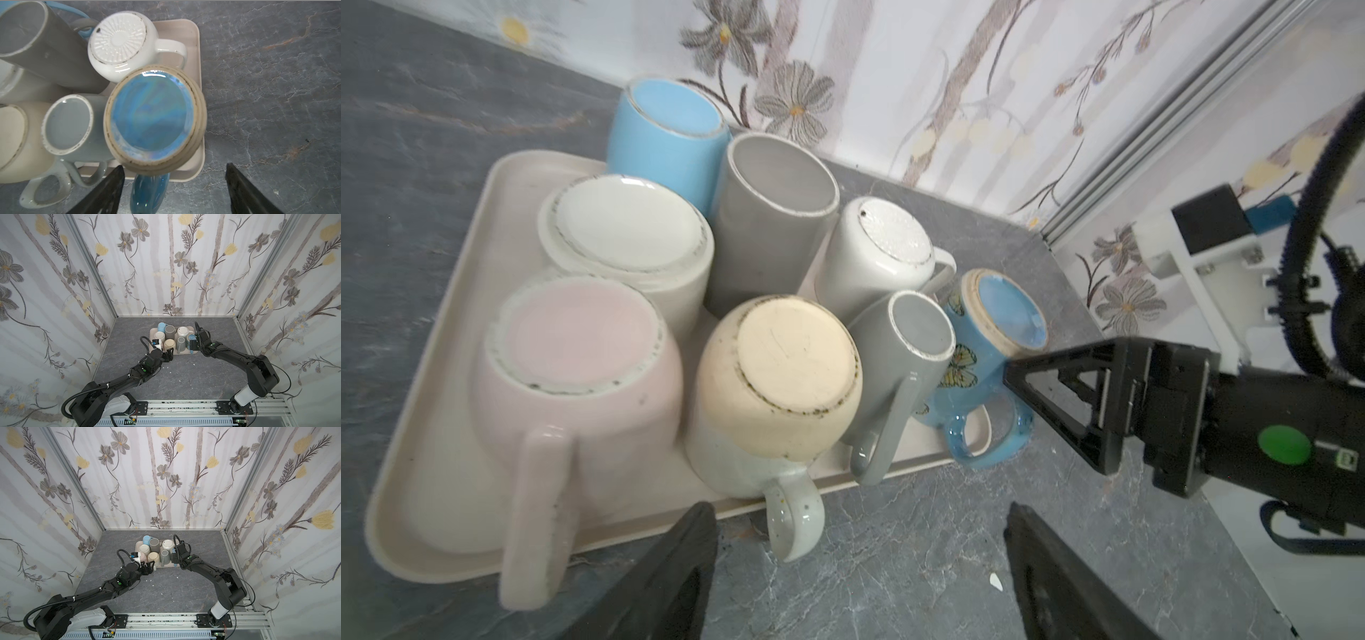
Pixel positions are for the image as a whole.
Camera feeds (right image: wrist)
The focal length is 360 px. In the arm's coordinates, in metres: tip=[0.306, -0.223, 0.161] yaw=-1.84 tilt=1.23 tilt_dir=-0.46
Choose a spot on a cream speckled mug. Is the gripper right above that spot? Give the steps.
Cream speckled mug: at (783, 366)
Where the gripper would land: (729, 589)
Error right in the picture ~ -0.012 m, after correcting for the viewing angle (in raw pixels, the point is right of the landing spot)
Error up in the picture ~ 0.077 m
Picture right, in the arm's axes = (cos(yaw), sin(yaw)) = (cos(-1.84), sin(-1.84)) = (-0.266, -0.964)
Picture up, in the arm's axes = (-sin(yaw), cos(yaw)) = (0.964, -0.266)
Move = error right * picture right + error up * picture up = -0.012 * (-0.266, -0.964) + 0.077 * (0.964, -0.266) = (0.077, -0.009) m
Target = tip + move = (0.306, -0.223) + (0.077, -0.009) = (0.383, -0.232) m
Distance to move = sqrt(0.077**2 + (-0.009)**2) = 0.078 m
Lined up (within 0.02 m)? 0.078 >= 0.02, so no
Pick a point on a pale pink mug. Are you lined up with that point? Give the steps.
Pale pink mug: at (579, 331)
Where the gripper would land: (729, 589)
Error right in the picture ~ -0.091 m
Error up in the picture ~ 0.061 m
Picture right, in the arm's axes = (cos(yaw), sin(yaw)) = (cos(-1.84), sin(-1.84)) = (-0.266, -0.964)
Picture up, in the arm's axes = (-sin(yaw), cos(yaw)) = (0.964, -0.266)
Move = error right * picture right + error up * picture up = -0.091 * (-0.266, -0.964) + 0.061 * (0.964, -0.266) = (0.083, 0.071) m
Target = tip + move = (0.306, -0.223) + (0.083, 0.071) = (0.389, -0.152) m
Distance to move = sqrt(0.083**2 + 0.071**2) = 0.109 m
Lined up (within 0.02 m)? 0.109 >= 0.02, so no
